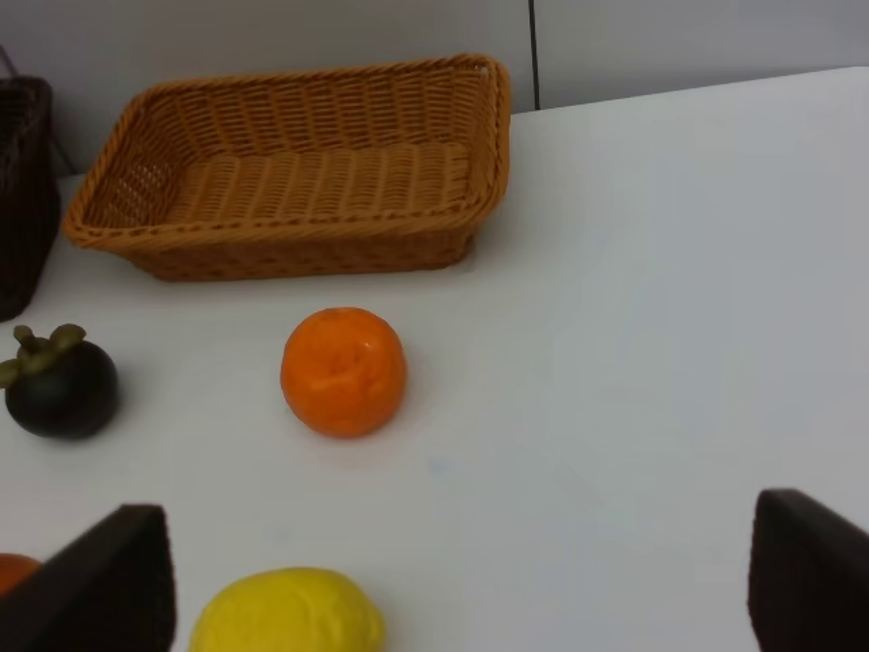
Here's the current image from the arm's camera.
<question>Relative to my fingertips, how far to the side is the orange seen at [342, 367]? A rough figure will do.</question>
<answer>left: 4 cm</answer>
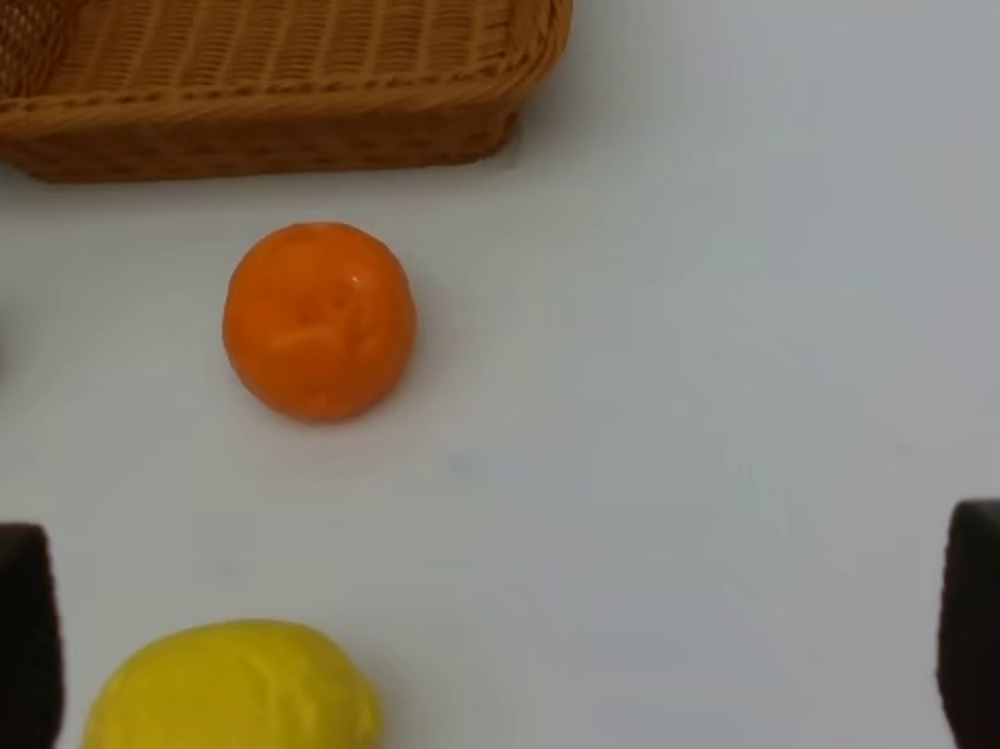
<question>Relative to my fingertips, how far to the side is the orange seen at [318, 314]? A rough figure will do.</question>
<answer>left: 4 cm</answer>
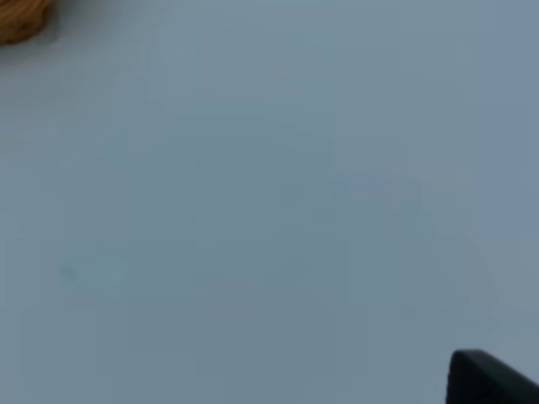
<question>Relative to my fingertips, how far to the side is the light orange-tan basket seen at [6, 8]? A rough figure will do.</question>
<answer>left: 10 cm</answer>
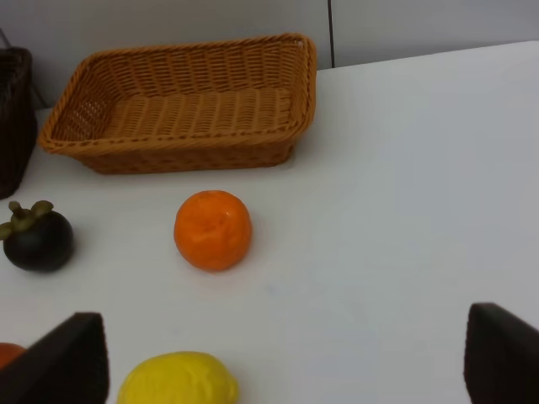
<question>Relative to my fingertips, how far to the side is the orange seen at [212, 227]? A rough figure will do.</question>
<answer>left: 4 cm</answer>
